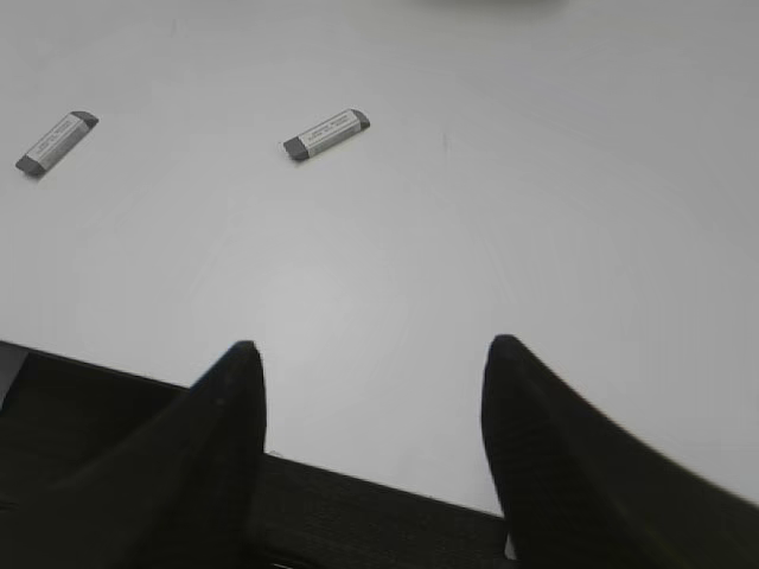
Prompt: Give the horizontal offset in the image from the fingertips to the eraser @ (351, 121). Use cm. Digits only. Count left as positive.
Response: 1.2

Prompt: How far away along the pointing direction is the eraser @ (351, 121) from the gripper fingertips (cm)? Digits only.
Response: 31.8

